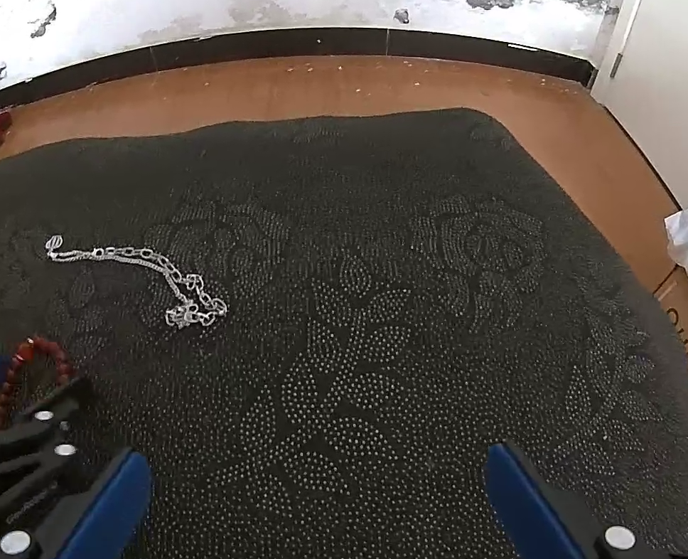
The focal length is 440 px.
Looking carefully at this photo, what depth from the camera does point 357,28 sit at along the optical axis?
127.1cm

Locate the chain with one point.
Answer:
[185,313]

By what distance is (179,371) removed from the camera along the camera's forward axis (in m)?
0.201

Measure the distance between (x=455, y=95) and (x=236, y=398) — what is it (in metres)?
1.277

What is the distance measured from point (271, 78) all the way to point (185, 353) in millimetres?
1236

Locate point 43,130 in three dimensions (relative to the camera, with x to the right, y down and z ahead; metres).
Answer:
(-0.974, -0.528, 1.135)

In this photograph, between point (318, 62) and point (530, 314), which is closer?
point (530, 314)

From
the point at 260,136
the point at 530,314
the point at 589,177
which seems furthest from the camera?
the point at 589,177

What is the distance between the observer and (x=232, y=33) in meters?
1.244

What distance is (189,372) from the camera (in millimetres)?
201

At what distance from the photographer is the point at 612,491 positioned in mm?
171

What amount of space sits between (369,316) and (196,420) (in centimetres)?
10.2

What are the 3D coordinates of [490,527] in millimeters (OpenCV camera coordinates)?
(67, 107, 163)

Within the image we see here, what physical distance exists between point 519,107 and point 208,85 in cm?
96.7

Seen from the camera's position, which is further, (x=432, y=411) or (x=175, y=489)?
(x=432, y=411)

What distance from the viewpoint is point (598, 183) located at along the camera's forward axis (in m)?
1.046

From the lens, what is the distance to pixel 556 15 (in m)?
1.207

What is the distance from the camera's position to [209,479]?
0.172m
